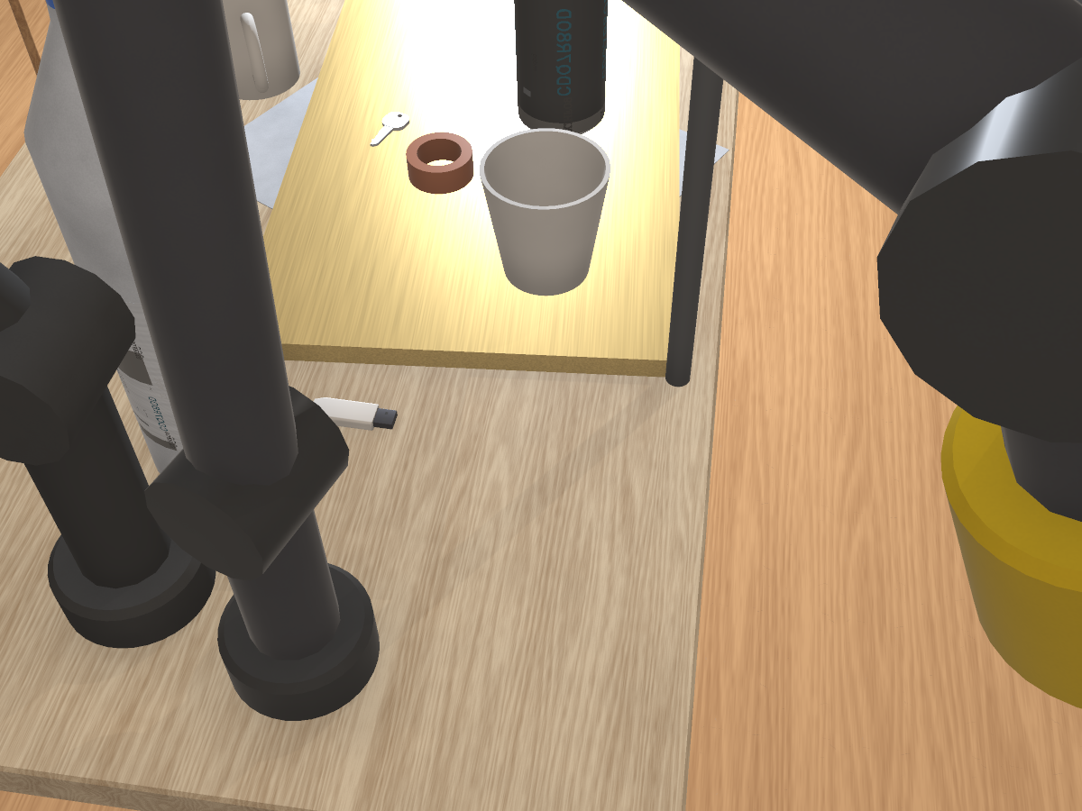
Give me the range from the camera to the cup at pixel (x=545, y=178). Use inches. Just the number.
31.6
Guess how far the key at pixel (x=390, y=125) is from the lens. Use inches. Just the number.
36.2
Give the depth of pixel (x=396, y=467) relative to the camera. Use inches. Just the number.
28.5
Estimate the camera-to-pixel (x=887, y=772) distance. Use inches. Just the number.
55.4
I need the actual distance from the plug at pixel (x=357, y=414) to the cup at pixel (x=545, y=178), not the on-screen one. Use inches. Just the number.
7.9
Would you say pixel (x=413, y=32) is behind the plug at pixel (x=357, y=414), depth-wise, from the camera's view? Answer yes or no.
Yes.
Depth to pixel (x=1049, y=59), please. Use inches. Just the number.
7.7
